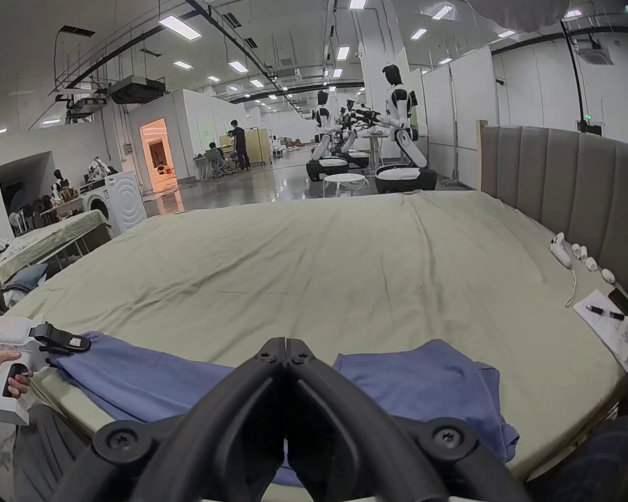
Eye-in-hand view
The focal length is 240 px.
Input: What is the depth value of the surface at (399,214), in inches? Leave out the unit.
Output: 33.3
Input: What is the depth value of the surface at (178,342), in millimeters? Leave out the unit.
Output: 345
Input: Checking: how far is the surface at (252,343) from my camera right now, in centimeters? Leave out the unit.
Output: 35.1
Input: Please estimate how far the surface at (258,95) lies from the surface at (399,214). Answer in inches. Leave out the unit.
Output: 320.8
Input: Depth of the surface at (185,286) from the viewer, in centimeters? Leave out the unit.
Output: 50.5
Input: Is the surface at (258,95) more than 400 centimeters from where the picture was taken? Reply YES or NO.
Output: YES
